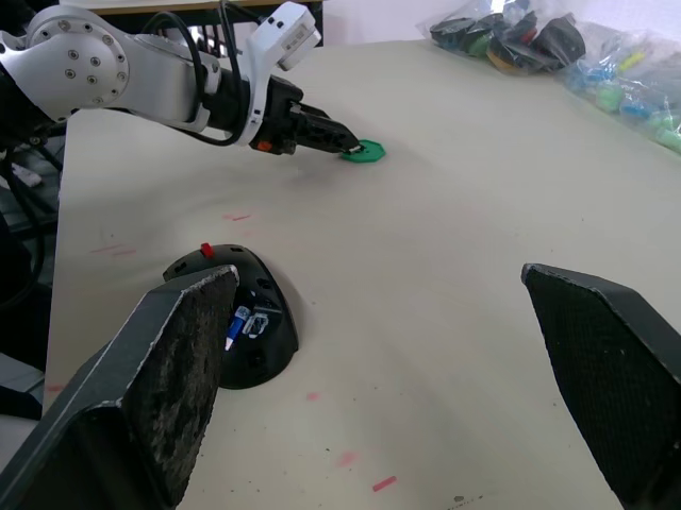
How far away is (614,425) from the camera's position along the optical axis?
0.227ft

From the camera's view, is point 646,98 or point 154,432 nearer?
point 154,432

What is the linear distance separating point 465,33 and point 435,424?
2.459 ft

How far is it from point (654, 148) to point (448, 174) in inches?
9.75

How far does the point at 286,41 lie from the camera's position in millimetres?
325

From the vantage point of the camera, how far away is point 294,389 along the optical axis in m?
0.215

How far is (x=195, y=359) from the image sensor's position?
0.075 m

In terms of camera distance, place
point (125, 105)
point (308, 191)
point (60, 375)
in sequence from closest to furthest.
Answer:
point (60, 375)
point (125, 105)
point (308, 191)

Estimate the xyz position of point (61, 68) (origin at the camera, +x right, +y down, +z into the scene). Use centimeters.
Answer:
(-17.4, -11.4, 25.5)

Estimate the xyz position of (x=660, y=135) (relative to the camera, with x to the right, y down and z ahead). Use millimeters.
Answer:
(365, -134, 472)

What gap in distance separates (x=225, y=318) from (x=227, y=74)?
0.920 ft

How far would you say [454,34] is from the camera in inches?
29.82

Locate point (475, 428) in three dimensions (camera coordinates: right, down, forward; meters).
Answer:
(0.063, 0.083, 0.196)

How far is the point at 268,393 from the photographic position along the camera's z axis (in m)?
0.213

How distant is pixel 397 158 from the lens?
0.421m

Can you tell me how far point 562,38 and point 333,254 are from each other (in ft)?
1.965

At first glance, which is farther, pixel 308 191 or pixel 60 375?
pixel 308 191

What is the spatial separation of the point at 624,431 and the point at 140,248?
31.0 cm

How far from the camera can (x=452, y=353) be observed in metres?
0.231

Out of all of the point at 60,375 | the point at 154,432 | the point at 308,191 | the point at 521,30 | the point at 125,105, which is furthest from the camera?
the point at 521,30

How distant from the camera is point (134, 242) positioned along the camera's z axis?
311 mm
